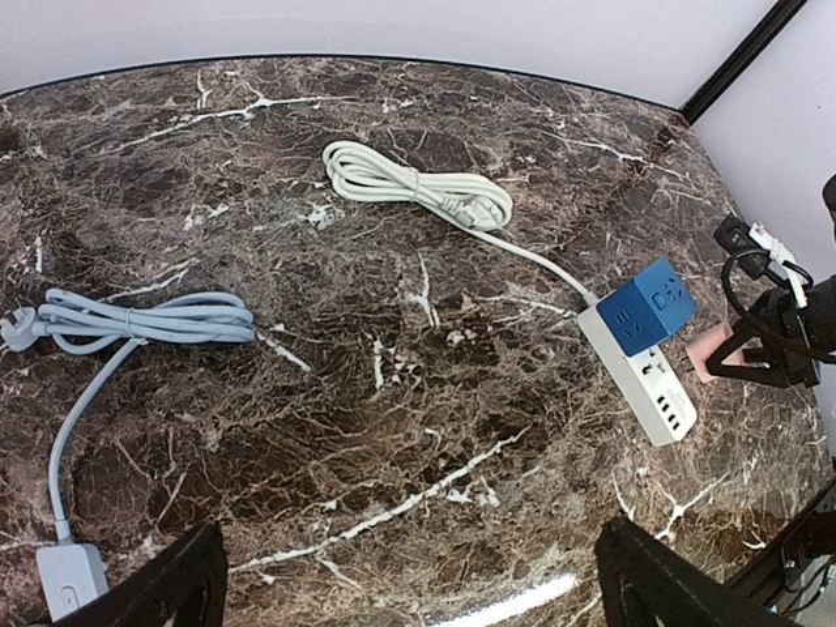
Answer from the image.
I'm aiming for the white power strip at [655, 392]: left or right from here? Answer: right
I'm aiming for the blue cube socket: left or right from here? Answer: right
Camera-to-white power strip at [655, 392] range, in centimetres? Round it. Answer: 37
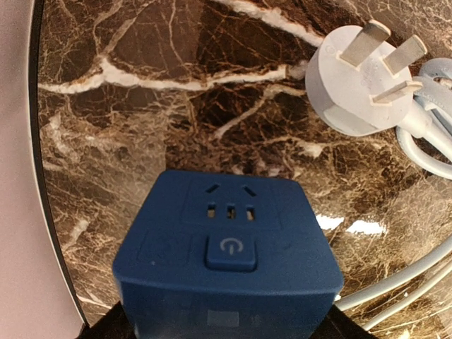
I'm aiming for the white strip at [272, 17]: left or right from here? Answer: right
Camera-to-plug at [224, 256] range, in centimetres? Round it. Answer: 5
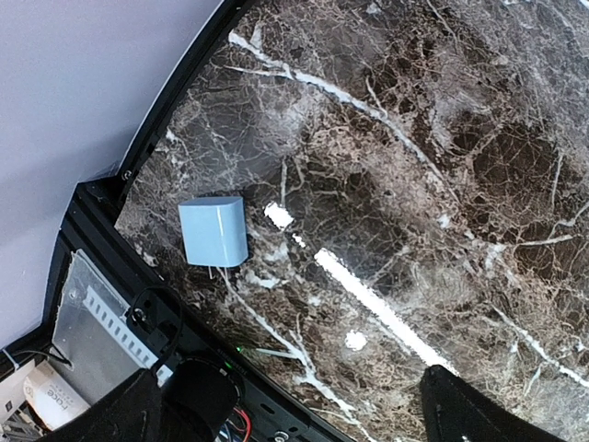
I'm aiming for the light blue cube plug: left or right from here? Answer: left
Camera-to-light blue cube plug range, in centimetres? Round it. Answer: 19
